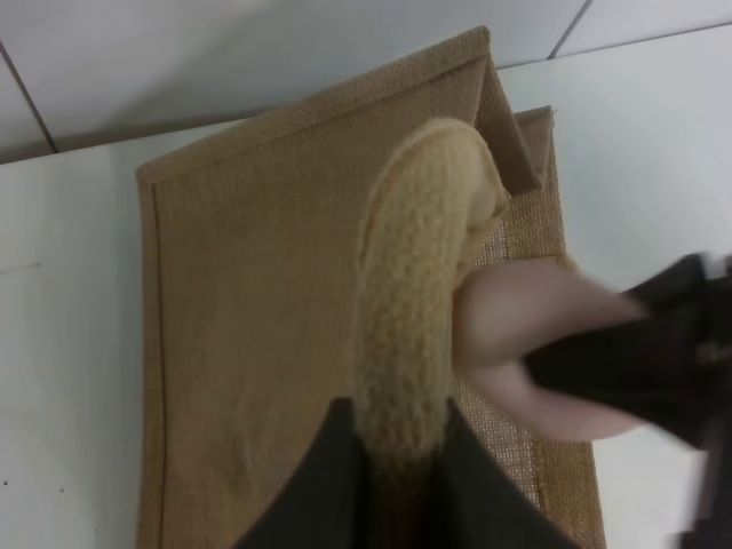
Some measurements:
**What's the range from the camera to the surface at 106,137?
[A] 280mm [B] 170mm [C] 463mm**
C

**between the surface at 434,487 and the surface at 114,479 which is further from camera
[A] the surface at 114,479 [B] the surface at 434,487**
A

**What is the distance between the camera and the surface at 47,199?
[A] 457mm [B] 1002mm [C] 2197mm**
A

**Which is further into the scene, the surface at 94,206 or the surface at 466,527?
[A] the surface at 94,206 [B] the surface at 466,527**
A

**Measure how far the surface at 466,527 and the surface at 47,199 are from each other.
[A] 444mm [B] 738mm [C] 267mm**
A

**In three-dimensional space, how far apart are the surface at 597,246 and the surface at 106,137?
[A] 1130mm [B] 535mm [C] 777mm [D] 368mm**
D

